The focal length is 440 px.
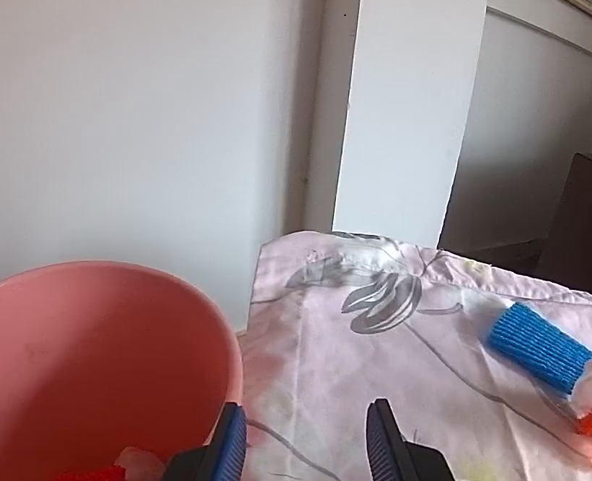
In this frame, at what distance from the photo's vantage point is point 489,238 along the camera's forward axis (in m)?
1.394

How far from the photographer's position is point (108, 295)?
308 millimetres

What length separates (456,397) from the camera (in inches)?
10.50

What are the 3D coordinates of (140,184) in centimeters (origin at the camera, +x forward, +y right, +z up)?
(68.9, -25.1, 9.5)

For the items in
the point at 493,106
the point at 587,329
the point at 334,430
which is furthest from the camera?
the point at 493,106

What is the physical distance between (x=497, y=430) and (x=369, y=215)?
570 millimetres

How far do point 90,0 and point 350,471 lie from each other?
0.650 meters

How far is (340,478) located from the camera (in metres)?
0.208

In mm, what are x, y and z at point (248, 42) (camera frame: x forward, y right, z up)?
(659, -76, 318)

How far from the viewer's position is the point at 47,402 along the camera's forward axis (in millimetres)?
311

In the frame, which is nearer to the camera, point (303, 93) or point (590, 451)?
point (590, 451)

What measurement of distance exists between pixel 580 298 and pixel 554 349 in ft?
0.341

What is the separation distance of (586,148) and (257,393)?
169.9 cm

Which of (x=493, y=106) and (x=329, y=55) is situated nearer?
(x=329, y=55)

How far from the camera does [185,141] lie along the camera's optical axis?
693mm

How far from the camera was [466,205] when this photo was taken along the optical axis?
4.155 feet

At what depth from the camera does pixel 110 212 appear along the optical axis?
0.685 meters

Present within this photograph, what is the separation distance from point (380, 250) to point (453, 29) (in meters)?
0.510

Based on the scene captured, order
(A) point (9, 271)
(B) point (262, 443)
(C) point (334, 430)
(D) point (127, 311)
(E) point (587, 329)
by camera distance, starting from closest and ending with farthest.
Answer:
(B) point (262, 443)
(C) point (334, 430)
(D) point (127, 311)
(E) point (587, 329)
(A) point (9, 271)

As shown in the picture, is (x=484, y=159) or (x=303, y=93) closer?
(x=303, y=93)

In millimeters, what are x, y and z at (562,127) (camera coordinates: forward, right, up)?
(1305, 902, 421)

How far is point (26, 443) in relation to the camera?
293mm

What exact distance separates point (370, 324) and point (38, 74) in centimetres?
56.7
